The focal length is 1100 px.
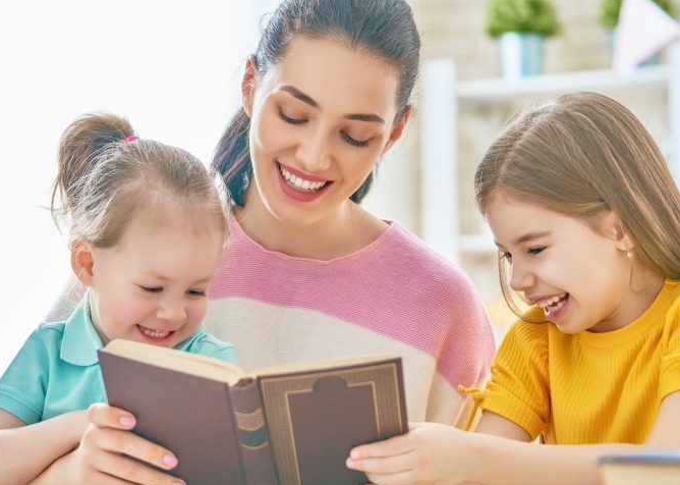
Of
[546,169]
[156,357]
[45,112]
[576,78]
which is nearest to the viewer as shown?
[156,357]

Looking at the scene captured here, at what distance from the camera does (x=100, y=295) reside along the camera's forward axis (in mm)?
1539

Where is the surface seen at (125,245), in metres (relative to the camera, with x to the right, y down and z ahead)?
(-0.30, 0.00, 1.53)

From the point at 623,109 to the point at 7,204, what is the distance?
1.55 metres

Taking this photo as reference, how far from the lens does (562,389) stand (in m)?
1.57

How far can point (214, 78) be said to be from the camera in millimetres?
3278

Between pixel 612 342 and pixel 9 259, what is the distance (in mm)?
1575

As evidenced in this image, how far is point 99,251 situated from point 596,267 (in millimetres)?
689

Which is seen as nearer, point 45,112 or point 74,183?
point 74,183

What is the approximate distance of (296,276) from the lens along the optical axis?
74.4 inches

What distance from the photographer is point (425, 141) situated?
14.1 ft

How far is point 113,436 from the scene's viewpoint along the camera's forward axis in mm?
1249

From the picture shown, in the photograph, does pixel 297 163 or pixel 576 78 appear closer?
pixel 297 163

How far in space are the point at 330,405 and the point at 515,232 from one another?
1.53 ft

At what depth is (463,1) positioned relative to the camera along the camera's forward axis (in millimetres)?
4456

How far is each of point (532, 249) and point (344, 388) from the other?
18.3 inches

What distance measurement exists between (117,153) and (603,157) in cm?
70

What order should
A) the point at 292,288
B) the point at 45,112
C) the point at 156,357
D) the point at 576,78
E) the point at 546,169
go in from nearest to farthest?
the point at 156,357 < the point at 546,169 < the point at 292,288 < the point at 45,112 < the point at 576,78

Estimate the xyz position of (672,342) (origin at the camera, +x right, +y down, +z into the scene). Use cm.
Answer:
(43, 13, 143)

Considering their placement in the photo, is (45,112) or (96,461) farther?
(45,112)

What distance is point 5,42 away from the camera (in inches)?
101

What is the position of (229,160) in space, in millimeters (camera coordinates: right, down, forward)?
(-197, -146, 1968)

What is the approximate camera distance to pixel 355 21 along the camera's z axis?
1685mm
